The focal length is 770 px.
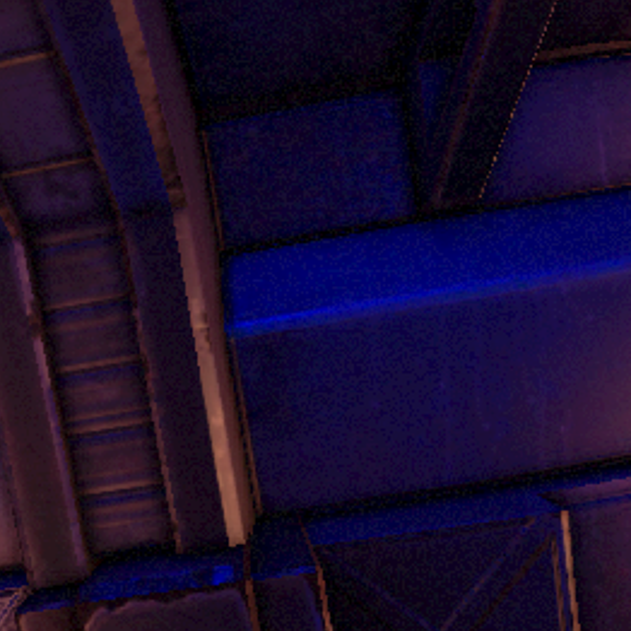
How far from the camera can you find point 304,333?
53.0 inches

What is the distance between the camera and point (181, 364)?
1.05 metres

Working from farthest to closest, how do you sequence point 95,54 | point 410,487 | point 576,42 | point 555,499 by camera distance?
point 576,42 → point 410,487 → point 555,499 → point 95,54

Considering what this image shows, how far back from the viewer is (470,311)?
137 centimetres

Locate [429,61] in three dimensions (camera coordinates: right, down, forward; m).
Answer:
(0.18, -0.41, 1.46)

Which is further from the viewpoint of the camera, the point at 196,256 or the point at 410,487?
the point at 410,487

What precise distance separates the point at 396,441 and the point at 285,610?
0.46 metres

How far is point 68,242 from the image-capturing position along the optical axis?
1.10 meters

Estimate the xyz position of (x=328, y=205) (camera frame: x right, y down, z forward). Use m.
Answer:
(0.02, -0.19, 1.53)

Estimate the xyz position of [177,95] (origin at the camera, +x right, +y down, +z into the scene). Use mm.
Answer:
(-209, -308, 1206)

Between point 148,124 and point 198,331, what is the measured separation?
0.27m

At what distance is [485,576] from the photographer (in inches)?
43.5

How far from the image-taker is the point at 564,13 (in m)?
1.52

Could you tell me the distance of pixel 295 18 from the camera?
136 centimetres

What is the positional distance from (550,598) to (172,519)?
56 centimetres

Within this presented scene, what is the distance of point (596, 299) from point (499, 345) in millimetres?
184

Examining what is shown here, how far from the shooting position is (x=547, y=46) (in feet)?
5.21

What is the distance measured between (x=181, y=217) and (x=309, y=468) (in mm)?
500

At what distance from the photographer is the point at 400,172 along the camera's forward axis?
1544 millimetres

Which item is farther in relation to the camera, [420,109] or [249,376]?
[420,109]

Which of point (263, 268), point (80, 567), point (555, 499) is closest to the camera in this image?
point (80, 567)

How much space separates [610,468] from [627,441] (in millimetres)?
67
